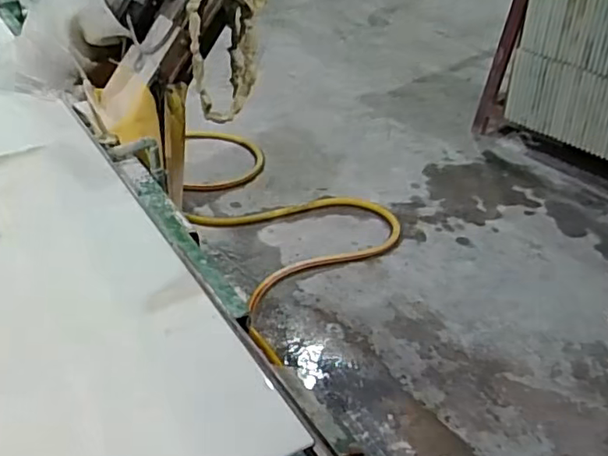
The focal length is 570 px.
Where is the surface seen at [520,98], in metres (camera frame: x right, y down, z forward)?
(0.900, -0.538, 2.659)

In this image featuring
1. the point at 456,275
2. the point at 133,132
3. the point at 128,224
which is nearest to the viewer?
the point at 128,224

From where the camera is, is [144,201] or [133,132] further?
[133,132]

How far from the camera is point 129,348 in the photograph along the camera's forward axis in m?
0.789

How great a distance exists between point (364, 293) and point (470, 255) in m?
0.457

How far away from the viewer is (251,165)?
2608mm

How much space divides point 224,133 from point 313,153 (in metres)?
0.451

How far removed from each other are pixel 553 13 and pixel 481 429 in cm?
166.7

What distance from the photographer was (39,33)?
4.455ft

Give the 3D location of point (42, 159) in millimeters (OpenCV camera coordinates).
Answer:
(-553, -143, 1142)

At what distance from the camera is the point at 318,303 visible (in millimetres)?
1972

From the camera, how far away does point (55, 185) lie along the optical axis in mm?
1058

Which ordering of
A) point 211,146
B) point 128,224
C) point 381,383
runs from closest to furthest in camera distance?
point 128,224
point 381,383
point 211,146

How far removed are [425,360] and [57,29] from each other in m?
1.394

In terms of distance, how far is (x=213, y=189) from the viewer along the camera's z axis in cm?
247.5

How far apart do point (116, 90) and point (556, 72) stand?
1.861 metres

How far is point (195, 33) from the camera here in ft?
4.355

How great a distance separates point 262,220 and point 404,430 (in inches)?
39.39

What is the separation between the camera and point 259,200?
2.354m

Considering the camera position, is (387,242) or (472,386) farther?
(387,242)

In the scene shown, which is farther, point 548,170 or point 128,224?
point 548,170

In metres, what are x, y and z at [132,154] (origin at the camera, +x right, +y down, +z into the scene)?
(-0.413, -0.171, 1.323)

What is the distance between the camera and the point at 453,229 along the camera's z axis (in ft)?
7.672
